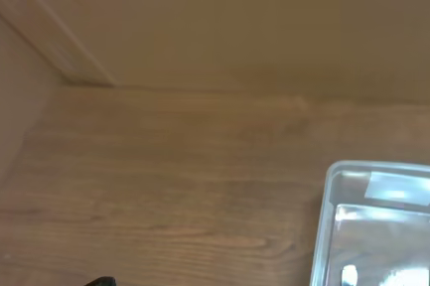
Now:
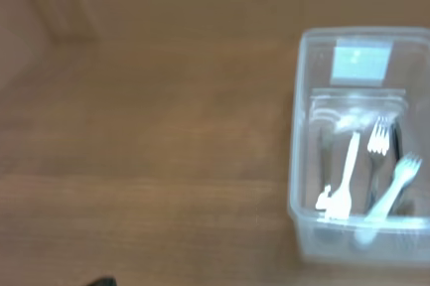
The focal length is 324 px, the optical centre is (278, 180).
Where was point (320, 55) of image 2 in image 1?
[352, 181]
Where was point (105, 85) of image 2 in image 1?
[114, 162]
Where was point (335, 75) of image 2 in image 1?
[368, 196]
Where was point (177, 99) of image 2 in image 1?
[187, 195]
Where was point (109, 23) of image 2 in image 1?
[118, 71]
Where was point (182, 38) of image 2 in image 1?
[198, 89]
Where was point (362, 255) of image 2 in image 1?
out of view
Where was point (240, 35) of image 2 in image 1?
[265, 91]
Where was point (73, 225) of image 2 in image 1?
out of view
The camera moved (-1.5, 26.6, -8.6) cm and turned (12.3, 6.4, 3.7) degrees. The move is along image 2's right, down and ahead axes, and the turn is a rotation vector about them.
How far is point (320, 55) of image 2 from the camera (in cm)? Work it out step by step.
In image 1: (352, 181)
Lens distortion: small
With the camera's turn undone = (352, 181) rotated by (-12.3, -6.4, -3.7) degrees = (318, 247)
Parallax in y = 247 − 55 = 192 px
Pixels from centre = 247 − 180 = 67 px
Depth = (focal length × move down − pixels from centre × move ahead) / parallax = (324 × 26.6 − 67 × (-8.6)) / 192 = (8618.4 − (-576.2)) / 192 = 9194.6 / 192 = 47.9 cm
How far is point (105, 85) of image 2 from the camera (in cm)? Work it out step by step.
In image 1: (114, 162)
Lens distortion: small
With the camera's turn undone = (114, 162) rotated by (-12.3, -6.4, -3.7) degrees = (64, 246)
Parallax in y = 246 − 85 = 161 px
Pixels from centre = 246 − 180 = 66 px
Depth = (focal length × move down − pixels from centre × move ahead) / parallax = (324 × 26.6 − 66 × (-8.6)) / 161 = (8618.4 − (-567.6)) / 161 = 9186 / 161 = 57.1 cm
